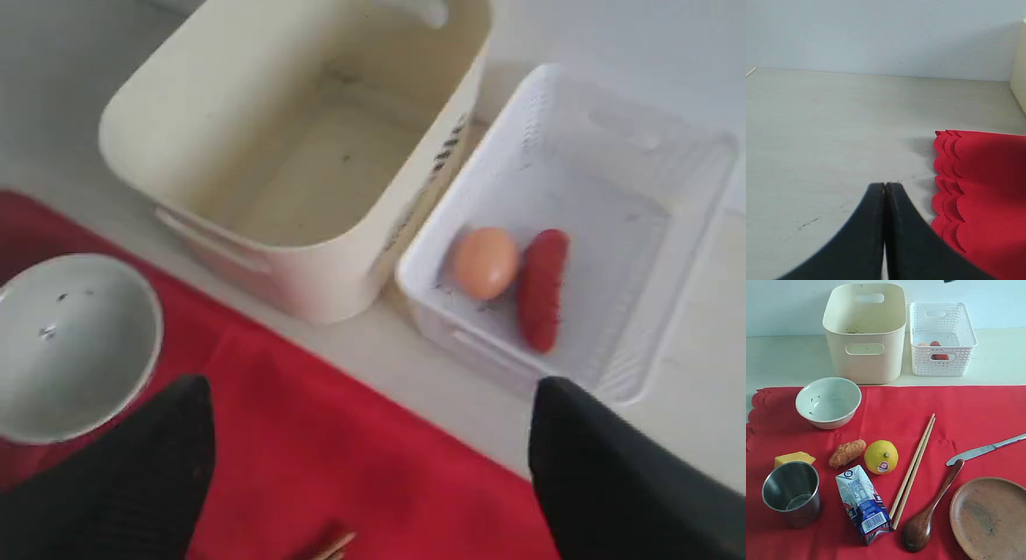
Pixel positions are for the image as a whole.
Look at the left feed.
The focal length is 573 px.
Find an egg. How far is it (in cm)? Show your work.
Position in the image: (484, 263)
Endpoints: (483, 227), (483, 300)
Apparent span = 300 - 227 = 73 px
Physical span: about 5.1 cm
Distance = focal length * physical span / apparent span = 573 * 5.1 / 73 = 40.0 cm
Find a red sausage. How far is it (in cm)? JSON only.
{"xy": [544, 291], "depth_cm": 39.5}
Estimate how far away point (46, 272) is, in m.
0.404
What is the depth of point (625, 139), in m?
0.421
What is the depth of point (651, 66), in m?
0.376
